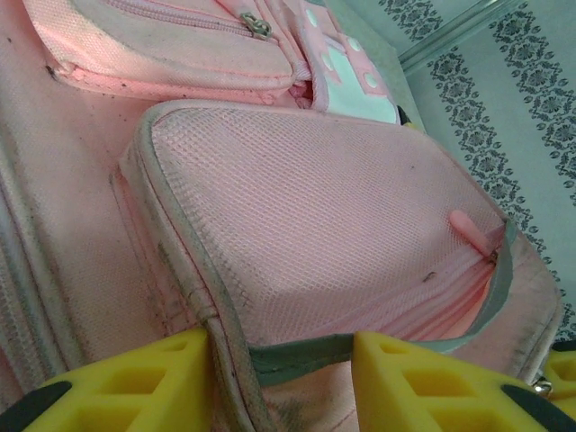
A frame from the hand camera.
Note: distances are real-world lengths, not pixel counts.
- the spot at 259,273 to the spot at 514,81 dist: 80.0cm
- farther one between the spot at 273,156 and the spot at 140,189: the spot at 273,156
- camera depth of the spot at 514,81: 69.1cm
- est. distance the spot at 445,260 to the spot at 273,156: 10.3cm
